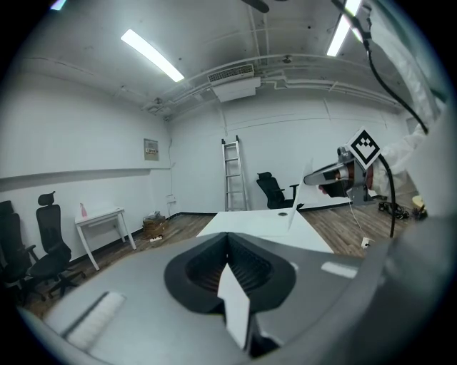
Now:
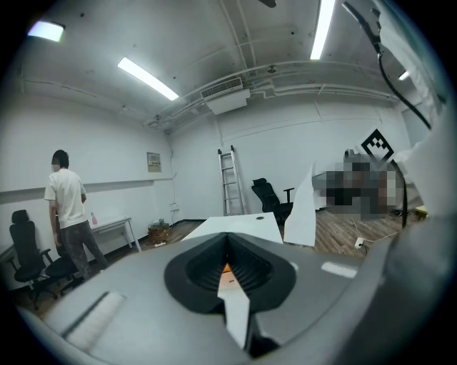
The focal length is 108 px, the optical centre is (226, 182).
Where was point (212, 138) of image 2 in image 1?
[216, 127]
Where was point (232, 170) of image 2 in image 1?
[236, 161]
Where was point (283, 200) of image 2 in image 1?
[288, 196]
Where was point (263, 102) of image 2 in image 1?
[272, 93]
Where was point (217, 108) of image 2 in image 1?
[224, 94]
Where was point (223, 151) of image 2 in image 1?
[227, 141]
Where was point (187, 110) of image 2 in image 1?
[191, 95]
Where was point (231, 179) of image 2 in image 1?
[234, 171]
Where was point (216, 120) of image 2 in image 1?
[221, 108]
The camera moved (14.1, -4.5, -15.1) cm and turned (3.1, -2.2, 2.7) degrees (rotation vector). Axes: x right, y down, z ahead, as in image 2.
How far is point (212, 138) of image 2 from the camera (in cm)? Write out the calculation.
Match in image 1: (216, 127)
Lens distortion: small
Without the rotation = (216, 127) rotated by (-3.1, 2.2, -2.7) degrees = (218, 135)
Disparity in x = 218 - 212 = 6 px, too small to triangulate
Depth by eye ≈ 254.9 cm
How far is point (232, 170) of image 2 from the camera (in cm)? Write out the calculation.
Match in image 1: (236, 161)
Lens distortion: small
Without the rotation = (236, 161) rotated by (-3.1, 2.2, -2.7) degrees = (239, 166)
Disparity in x = 239 - 232 = 7 px, too small to triangulate
Depth by eye ≈ 246.6 cm
